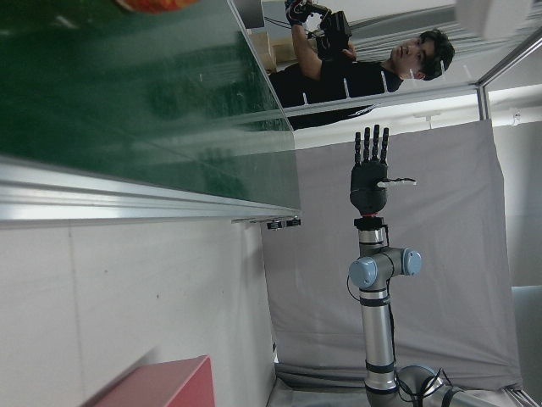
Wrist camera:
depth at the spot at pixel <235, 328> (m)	1.104
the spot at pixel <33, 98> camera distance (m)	0.138
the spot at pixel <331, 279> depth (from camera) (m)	1.570
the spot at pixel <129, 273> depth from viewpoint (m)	0.578
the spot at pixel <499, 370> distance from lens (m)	1.459
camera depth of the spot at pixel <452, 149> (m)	1.498
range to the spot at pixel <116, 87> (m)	0.195
